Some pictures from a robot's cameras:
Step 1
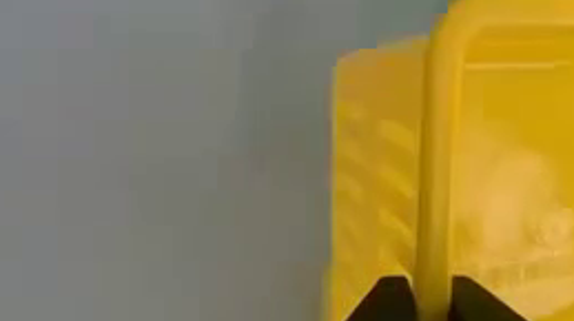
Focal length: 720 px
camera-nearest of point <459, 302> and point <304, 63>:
Point <459, 302>.
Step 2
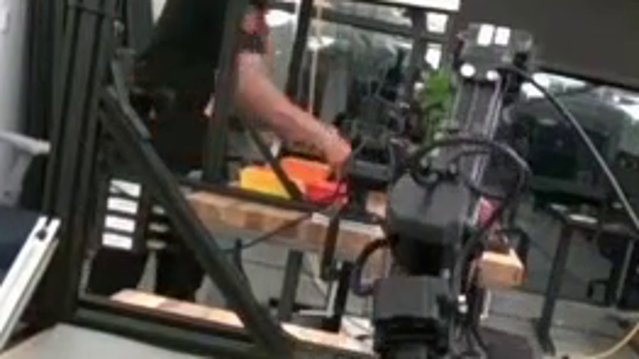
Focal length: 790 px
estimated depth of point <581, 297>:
431.4 centimeters.
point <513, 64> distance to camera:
76.2 centimeters.
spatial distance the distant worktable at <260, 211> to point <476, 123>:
109.3 centimeters.
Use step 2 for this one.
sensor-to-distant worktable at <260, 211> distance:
174.3 centimeters.
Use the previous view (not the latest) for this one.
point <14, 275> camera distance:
24.9 centimeters.
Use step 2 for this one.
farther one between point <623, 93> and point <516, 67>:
Point <623, 93>.
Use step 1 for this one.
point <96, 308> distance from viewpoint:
25.9 centimeters.
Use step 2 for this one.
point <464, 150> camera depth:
64.1 centimeters.
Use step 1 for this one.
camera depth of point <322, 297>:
28.8 centimeters.
